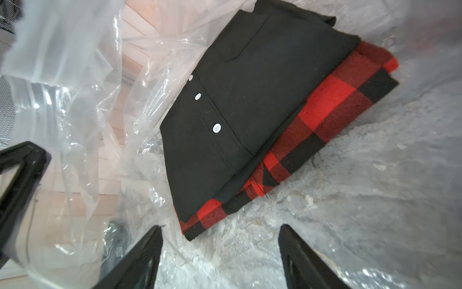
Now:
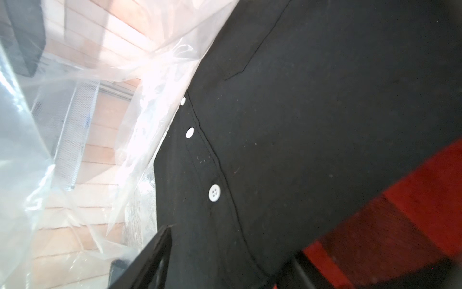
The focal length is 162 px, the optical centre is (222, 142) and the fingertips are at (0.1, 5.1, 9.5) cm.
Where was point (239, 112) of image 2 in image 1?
[234, 81]
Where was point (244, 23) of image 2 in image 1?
[240, 27]
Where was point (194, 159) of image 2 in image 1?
[201, 111]
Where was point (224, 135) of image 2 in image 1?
[223, 95]
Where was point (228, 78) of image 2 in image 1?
[227, 61]
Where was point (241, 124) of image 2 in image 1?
[234, 87]
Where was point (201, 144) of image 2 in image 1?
[206, 102]
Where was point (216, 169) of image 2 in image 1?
[217, 115]
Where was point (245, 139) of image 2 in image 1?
[237, 96]
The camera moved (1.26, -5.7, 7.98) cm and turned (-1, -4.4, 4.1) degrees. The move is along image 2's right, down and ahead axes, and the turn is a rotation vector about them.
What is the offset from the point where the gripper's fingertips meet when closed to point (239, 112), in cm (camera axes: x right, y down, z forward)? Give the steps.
Match in image 1: (234, 81)
Lens distortion: small, but non-square pixels can throw off triangulation
Depth by eye ≈ 12.9 cm
Right of the camera = (x - centre x) · depth / focal length = (239 - 222) · 12.9 / 162 = 1.4 cm
Down from the camera = (y - centre y) · depth / focal length = (112 - 142) · 12.9 / 162 = -2.4 cm
From the fingertips = (right, down, depth) - fingertips = (1.4, -2.4, 12.9) - (0.1, 5.1, 9.5) = (1.3, -7.5, 3.4) cm
Would closing now pinch that exact spot? no
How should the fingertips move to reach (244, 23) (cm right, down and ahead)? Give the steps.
Match in image 1: (240, 27)
Lens distortion: small
With the camera's turn undone = (240, 27) rotated by (1, 4.4, -4.1) degrees = (244, 20)
Parallax in y = 20 - 23 = -3 px, too small to triangulate
Depth by eye ≈ 15.9 cm
Right of the camera ≈ 2.2 cm
Down from the camera ≈ -11.0 cm
From the fingertips = (right, down, depth) - fingertips = (2.2, -11.0, 15.9) - (0.1, 5.1, 9.5) = (2.1, -16.1, 6.4) cm
Would closing now pinch that exact spot? no
